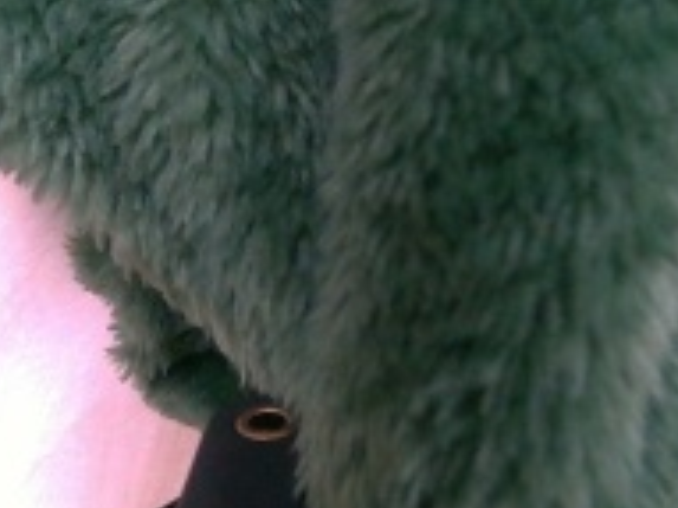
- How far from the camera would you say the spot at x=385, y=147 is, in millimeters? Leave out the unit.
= 63
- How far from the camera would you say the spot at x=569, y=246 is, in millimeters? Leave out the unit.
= 56
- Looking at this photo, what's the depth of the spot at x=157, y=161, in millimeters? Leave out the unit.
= 77
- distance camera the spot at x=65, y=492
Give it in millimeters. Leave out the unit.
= 175
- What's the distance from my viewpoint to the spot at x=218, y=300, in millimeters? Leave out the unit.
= 81
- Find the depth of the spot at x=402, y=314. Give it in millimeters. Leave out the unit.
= 61
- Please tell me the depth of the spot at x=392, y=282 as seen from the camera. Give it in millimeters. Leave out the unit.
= 62
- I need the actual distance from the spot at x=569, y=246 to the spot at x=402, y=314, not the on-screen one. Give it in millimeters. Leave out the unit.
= 14
